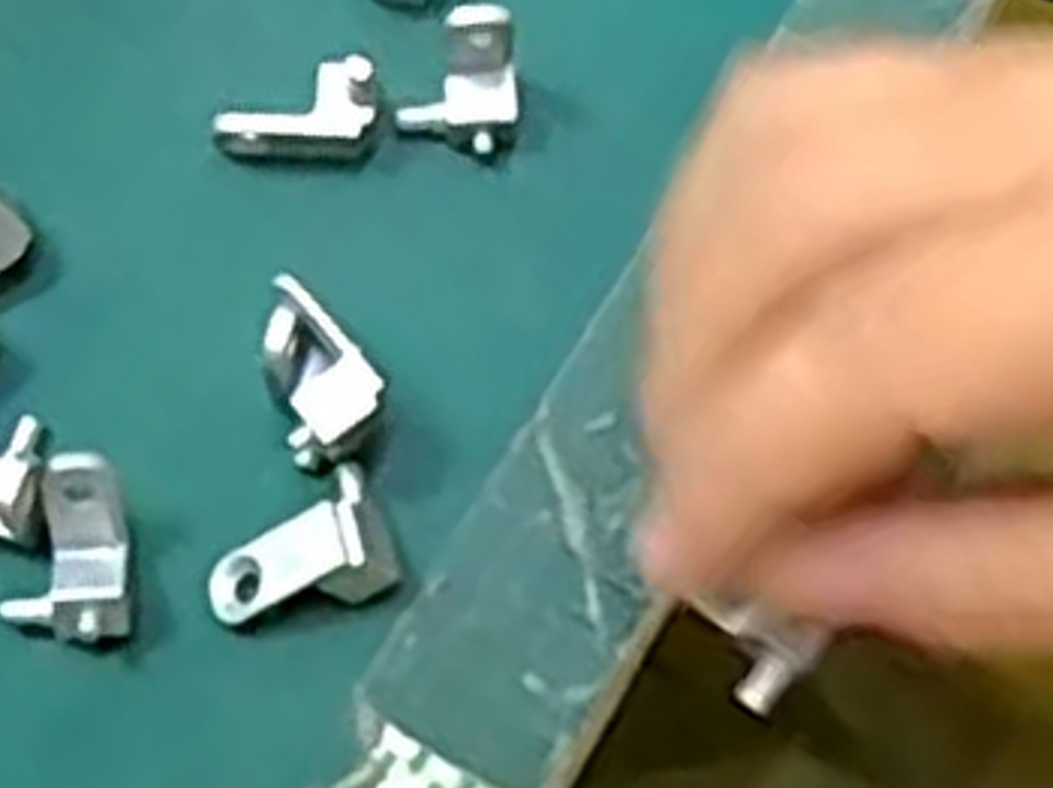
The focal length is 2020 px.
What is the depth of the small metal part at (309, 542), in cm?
26.5
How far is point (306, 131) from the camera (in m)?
0.280
